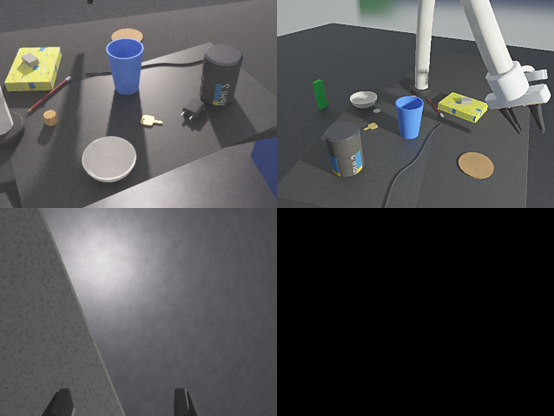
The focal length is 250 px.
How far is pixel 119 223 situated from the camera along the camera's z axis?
3.567 ft

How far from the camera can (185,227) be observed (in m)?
1.249

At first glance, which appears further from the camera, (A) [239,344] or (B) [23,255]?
(A) [239,344]

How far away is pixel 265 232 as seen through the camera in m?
1.526

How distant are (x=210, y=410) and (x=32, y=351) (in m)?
1.664

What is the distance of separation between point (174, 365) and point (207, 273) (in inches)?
21.09

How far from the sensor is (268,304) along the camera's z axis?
1.683 m

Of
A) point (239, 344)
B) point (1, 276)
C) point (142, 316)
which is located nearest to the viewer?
point (1, 276)

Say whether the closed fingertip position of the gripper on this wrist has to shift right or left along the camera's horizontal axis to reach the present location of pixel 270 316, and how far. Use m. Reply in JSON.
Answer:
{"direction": "right", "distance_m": 0.913}

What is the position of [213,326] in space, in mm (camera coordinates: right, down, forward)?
(441, 86, 1483)

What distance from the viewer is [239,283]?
151.0cm

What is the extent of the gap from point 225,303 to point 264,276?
355 mm

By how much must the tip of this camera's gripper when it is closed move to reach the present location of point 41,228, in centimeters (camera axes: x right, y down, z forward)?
(-5.6, -9.4, 4.7)

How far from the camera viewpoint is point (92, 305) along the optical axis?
3.636 ft

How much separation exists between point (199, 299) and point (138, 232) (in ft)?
1.680

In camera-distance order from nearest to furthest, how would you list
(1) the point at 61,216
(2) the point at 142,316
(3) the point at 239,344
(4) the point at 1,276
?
1. (4) the point at 1,276
2. (1) the point at 61,216
3. (2) the point at 142,316
4. (3) the point at 239,344

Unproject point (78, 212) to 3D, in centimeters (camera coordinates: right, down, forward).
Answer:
(-23.9, -39.5, 100.0)

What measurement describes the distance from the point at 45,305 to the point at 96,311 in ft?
3.133

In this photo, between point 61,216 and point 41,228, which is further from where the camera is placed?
point 61,216

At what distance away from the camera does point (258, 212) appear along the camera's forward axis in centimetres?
146.6

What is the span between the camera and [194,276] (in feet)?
4.396

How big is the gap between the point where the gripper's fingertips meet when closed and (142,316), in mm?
1126

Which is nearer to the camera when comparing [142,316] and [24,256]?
[24,256]

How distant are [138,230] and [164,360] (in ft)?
2.233

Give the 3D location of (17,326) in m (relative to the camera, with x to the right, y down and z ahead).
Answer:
(-0.081, 0.010, 0.169)

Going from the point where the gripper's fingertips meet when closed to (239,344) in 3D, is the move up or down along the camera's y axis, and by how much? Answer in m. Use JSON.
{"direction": "down", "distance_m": 0.172}

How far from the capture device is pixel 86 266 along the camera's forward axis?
106.0cm
